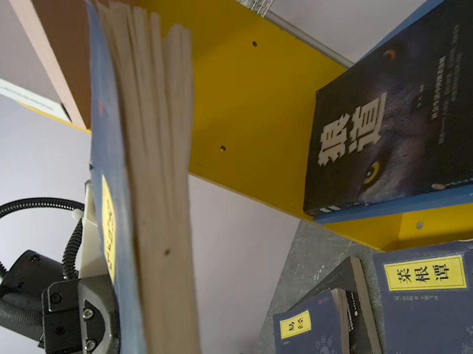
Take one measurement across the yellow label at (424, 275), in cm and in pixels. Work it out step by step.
True size ≈ 8.4 cm
Endpoints: (387, 280), (463, 271)
Size in pixels = √((463 − 387)² + (280 − 271)²) = 77 px
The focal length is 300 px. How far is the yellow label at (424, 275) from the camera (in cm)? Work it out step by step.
Depth = focal length × true size / size in pixels = 300 × 8.4 / 77 = 32.7 cm
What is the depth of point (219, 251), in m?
0.731
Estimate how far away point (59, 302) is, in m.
0.233
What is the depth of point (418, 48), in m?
0.253
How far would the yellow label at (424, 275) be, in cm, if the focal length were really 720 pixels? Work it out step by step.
Depth = focal length × true size / size in pixels = 720 × 8.4 / 77 = 78.5 cm
